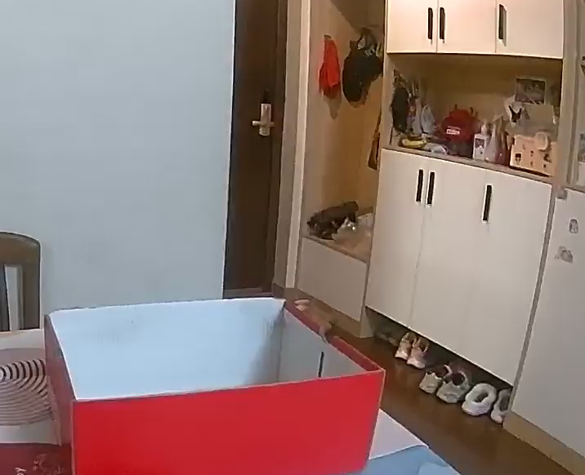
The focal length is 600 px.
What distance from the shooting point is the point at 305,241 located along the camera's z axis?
352.7cm

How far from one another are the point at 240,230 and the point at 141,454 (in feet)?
10.209

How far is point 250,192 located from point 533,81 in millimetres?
1728

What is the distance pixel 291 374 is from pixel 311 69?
9.608ft

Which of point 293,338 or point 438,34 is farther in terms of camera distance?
point 438,34

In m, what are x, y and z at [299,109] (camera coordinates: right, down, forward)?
(0.059, -0.728, 3.425)

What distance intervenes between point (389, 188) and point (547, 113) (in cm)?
86.0

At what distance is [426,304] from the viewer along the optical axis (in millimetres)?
2722

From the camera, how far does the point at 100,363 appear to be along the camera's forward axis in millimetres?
631

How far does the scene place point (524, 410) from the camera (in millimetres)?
2222

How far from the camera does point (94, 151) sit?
1470mm

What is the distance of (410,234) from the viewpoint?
2.803 m

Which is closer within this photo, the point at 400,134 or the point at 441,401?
the point at 441,401

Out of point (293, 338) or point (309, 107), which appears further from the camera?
point (309, 107)

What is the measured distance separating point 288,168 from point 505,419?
1881mm

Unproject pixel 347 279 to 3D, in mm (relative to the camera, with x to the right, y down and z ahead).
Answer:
(293, 215, 3234)

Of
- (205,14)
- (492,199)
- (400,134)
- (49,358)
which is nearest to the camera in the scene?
(49,358)

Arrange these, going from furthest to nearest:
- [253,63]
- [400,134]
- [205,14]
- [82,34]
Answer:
[253,63]
[400,134]
[205,14]
[82,34]

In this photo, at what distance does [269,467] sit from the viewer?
20.11 inches

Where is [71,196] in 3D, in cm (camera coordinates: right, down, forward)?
(-54.3, -11.6, 145.8)

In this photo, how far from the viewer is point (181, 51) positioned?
60.92 inches

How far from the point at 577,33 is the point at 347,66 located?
162.9 centimetres

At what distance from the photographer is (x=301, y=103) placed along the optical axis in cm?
342.0
